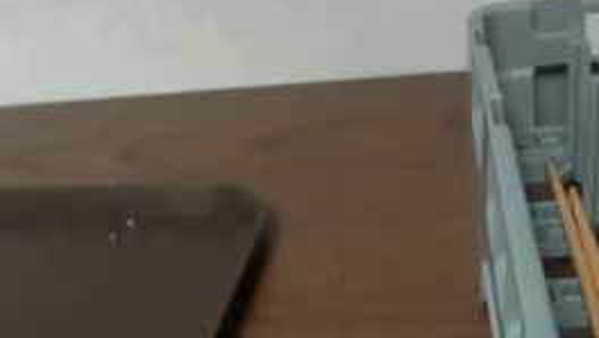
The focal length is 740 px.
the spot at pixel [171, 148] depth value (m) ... 0.561
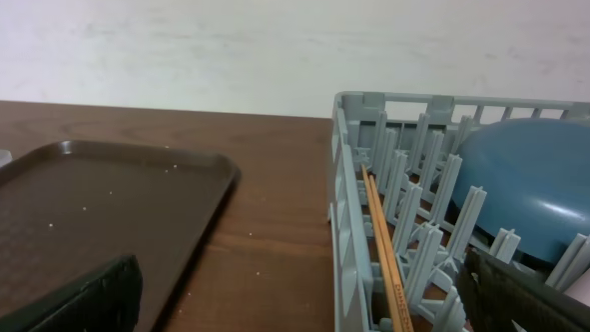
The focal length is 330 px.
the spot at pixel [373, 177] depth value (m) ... 0.440
